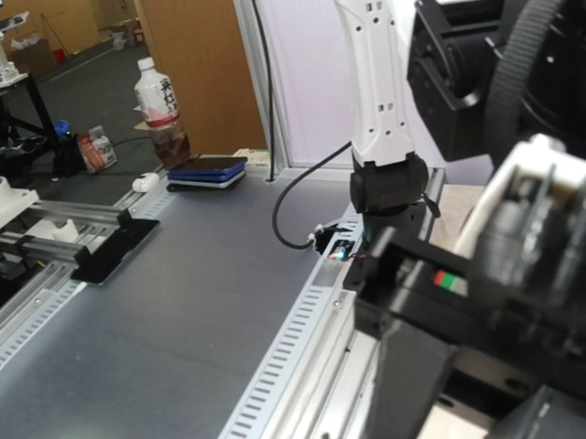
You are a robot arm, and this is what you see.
### Let me know the depth of pixel (224, 139). Give it in centimetres. No need to be exact. Tell me briefly.
Looks like 164 cm.

### Pixel (234, 42) or pixel (47, 307): which one is nearer the camera? Tell me briefly.
The closer one is pixel (47, 307).

### Please estimate how far pixel (442, 171) lies from pixel (166, 286). Give it in centimetres. No need to be exact. Tell me briefly.
Best guess: 48 cm.

### Guess how far pixel (442, 171) is from the lens. Give it in centimetres. No need to be exact. Tell me briefly.
Roughly 77 cm.

### From the camera's point of view, which is nearer: pixel (166, 286) or pixel (543, 358)? Tell me briefly.
Pixel (543, 358) is closer.

